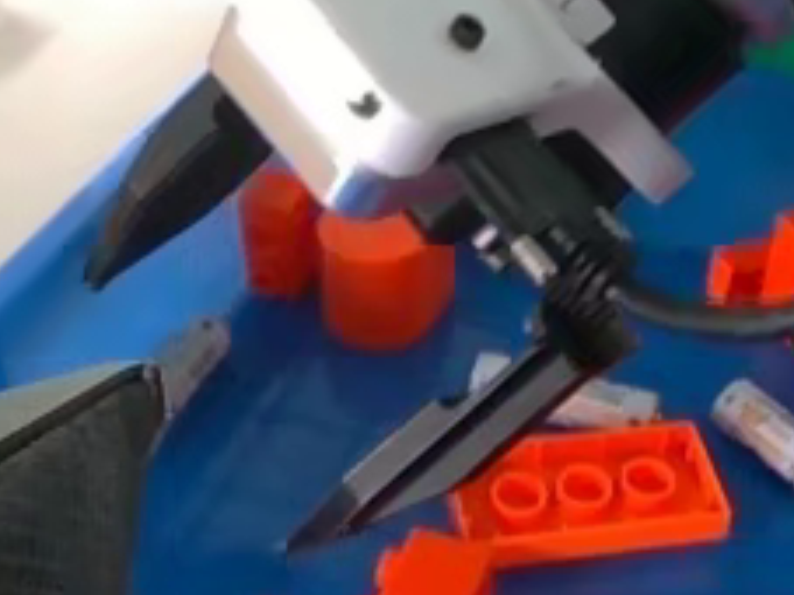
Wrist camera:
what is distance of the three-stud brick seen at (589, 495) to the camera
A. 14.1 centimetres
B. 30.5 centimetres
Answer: B
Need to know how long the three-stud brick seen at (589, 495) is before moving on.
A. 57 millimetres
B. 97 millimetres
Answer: A
